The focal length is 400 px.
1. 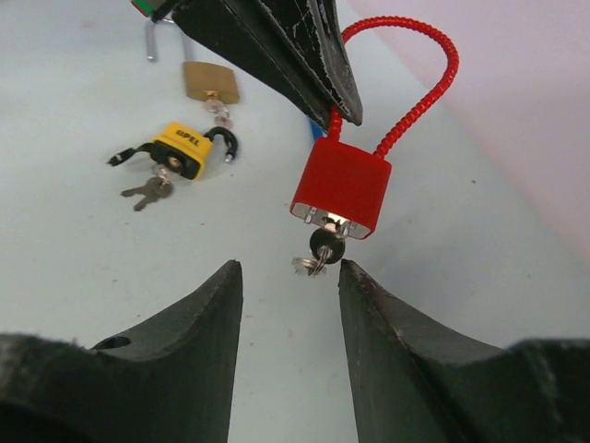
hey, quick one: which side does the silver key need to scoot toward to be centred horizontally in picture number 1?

Right

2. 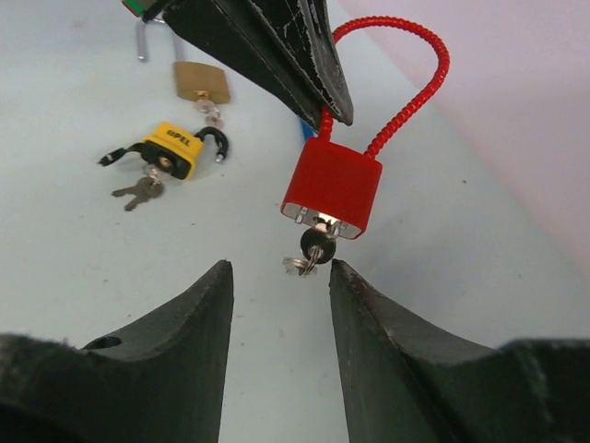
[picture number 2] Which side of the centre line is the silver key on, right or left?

Left

